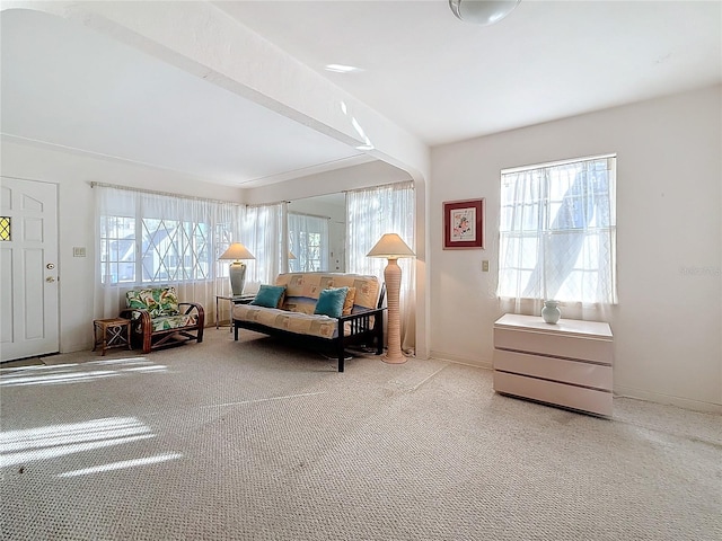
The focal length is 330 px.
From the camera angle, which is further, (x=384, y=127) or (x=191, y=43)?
(x=384, y=127)

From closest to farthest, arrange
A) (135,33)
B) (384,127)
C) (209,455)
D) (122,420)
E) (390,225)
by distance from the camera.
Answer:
(135,33) → (209,455) → (122,420) → (384,127) → (390,225)

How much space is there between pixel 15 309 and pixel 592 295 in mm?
5869

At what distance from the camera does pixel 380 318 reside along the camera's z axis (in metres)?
3.82

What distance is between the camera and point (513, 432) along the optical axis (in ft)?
7.06

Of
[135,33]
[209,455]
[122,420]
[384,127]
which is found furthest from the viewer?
[384,127]

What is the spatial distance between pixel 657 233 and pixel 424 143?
2.19 meters

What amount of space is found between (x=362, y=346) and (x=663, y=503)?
2946mm

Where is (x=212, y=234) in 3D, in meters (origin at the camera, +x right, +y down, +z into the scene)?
(-2.43, -0.58, 5.38)

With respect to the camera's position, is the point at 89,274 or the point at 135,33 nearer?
the point at 135,33

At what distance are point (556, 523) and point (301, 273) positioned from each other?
12.6 ft

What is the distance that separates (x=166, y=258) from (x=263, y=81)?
152 inches

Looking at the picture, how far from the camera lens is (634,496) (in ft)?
5.16

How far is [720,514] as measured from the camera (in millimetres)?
1467

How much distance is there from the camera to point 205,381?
3014 mm

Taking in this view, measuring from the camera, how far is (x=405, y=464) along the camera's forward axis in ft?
5.92

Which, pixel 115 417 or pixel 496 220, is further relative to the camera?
pixel 496 220

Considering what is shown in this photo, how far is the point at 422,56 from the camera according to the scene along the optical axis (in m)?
2.04

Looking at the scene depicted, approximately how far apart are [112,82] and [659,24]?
3421 mm

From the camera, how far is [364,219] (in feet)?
14.0

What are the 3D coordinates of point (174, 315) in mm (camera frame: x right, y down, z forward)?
(-2568, 613, 4516)

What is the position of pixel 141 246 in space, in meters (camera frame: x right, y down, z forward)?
(-3.07, -0.34, 4.59)

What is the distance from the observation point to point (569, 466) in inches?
70.8
